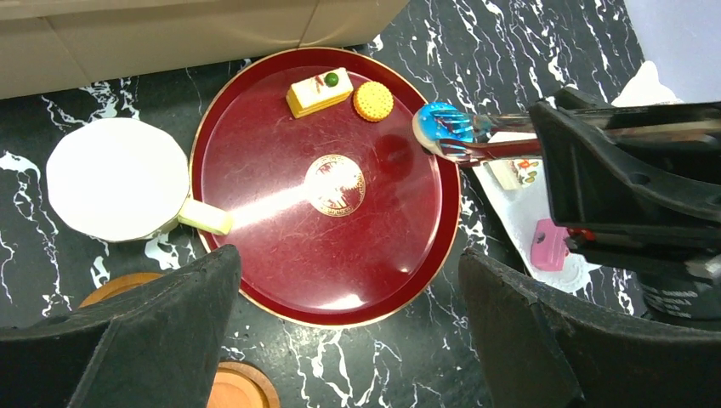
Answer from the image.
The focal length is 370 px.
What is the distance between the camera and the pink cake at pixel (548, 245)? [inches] 19.1 in
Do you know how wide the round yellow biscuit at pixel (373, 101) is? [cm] 4.8 cm
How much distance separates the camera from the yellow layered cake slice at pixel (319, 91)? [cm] 38.0 cm
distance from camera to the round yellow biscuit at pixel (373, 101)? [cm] 43.0 cm
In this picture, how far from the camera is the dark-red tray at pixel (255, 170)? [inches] 15.0 in
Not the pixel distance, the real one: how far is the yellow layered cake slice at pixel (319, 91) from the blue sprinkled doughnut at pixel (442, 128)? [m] 0.132 m
